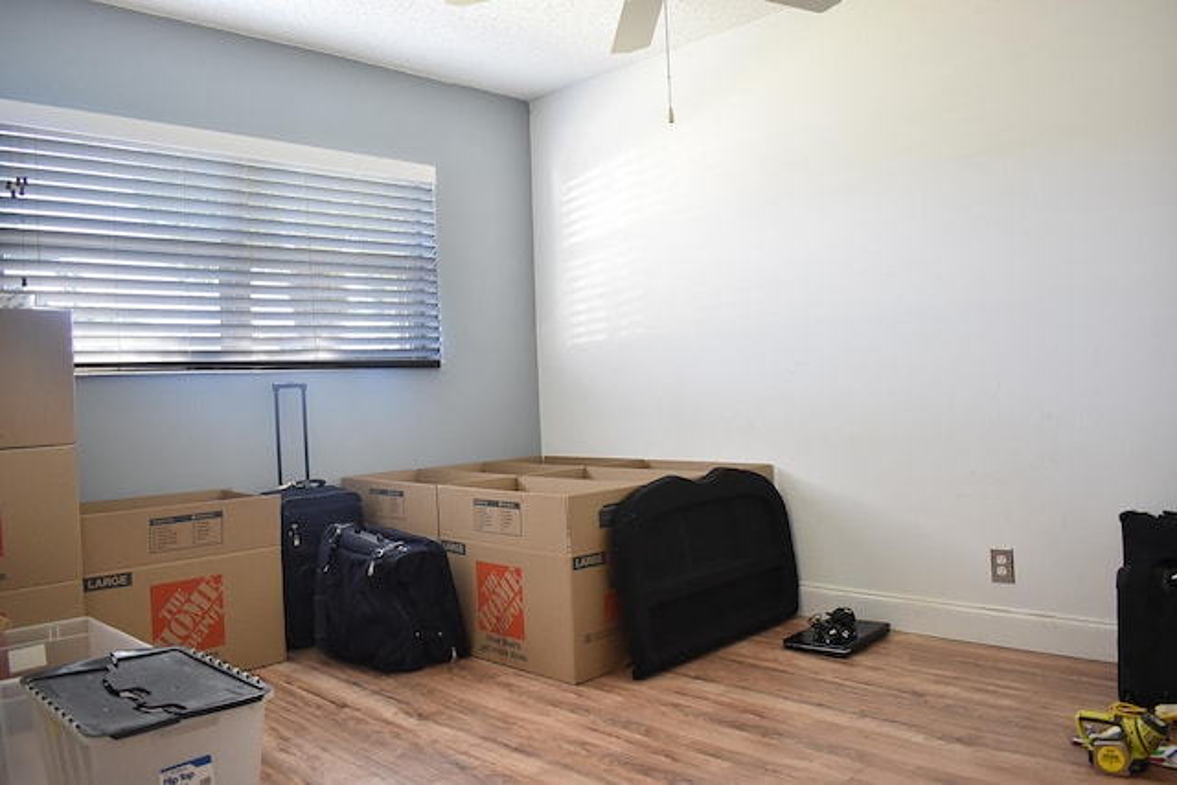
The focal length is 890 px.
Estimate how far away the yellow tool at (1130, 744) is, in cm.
204.9
